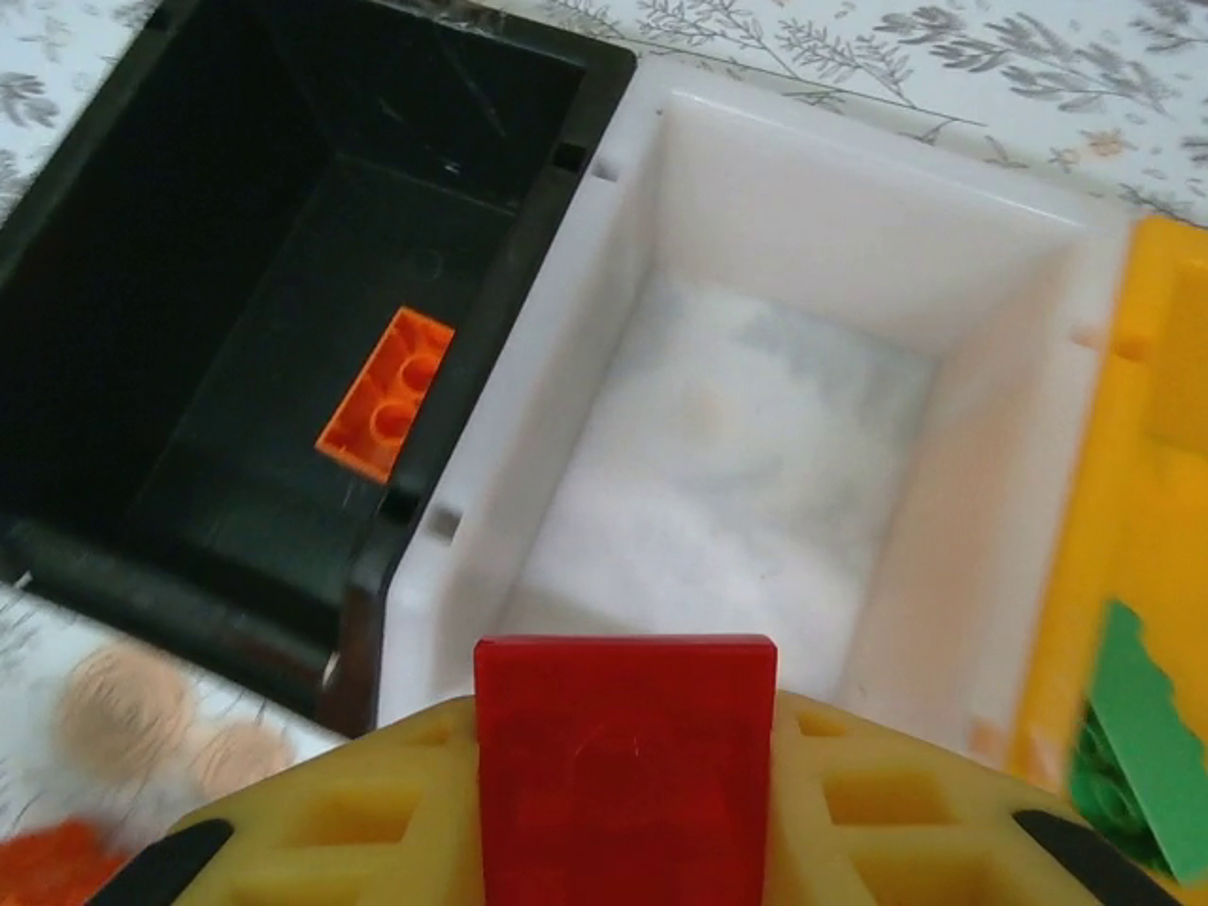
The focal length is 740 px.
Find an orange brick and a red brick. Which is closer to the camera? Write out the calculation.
Orange brick: pixel (385, 387), depth ≈ 21.7 cm
Red brick: pixel (625, 738), depth ≈ 6.9 cm
Compare the depths: 6.9 < 21.7
Answer: red brick
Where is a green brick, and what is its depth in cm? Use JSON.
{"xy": [1142, 754], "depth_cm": 17.5}
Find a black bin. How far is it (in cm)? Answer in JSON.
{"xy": [168, 584], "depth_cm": 18.0}
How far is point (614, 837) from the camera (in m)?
0.070
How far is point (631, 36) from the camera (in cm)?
27.7
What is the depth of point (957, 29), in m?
0.276
